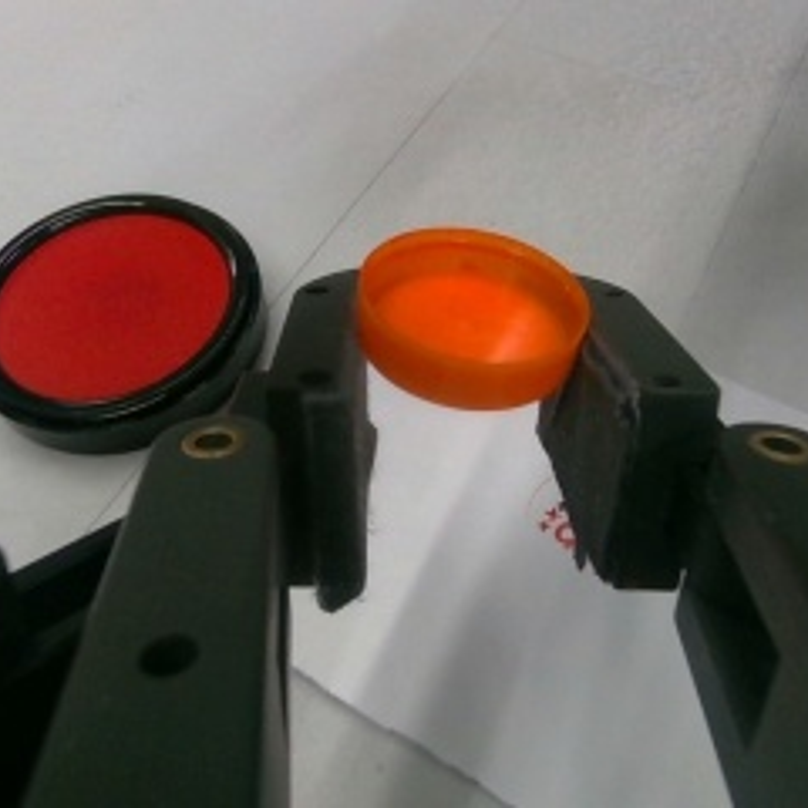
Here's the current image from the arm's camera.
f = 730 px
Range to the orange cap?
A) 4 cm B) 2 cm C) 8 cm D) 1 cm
C)
